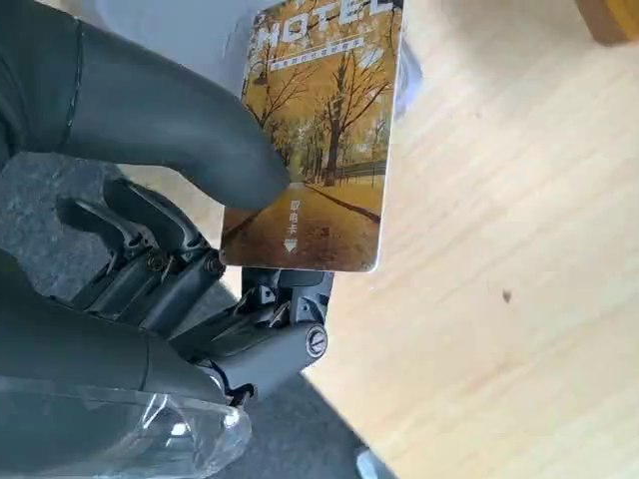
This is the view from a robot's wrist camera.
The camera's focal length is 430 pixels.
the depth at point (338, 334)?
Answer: 0.233 meters
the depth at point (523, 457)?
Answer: 0.272 meters
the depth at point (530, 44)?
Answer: 0.205 meters
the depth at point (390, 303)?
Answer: 0.232 meters
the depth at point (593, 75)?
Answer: 0.213 meters
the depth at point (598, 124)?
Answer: 0.220 meters
